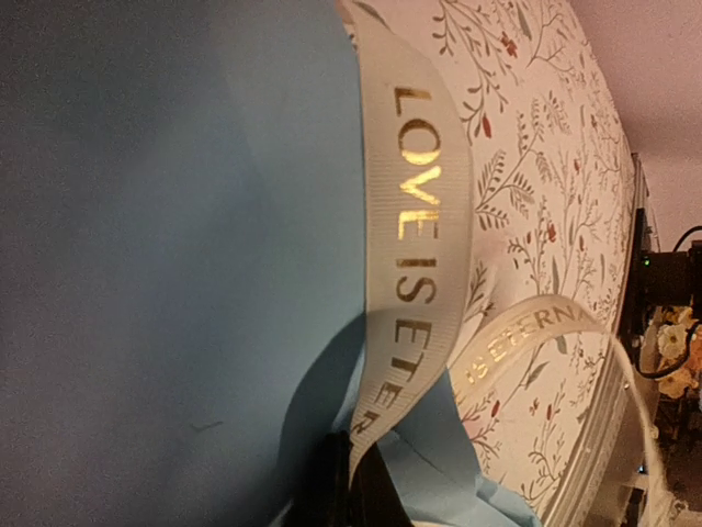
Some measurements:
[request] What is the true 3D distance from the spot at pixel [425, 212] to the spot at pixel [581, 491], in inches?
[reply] 13.4 in
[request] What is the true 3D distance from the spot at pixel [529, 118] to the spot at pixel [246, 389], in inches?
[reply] 8.0 in
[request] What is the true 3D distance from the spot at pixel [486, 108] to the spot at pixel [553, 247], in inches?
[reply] 3.6 in
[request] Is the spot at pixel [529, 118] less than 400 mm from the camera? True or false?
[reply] true
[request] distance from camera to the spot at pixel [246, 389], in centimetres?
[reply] 7.3 cm
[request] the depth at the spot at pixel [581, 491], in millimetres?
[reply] 248 mm
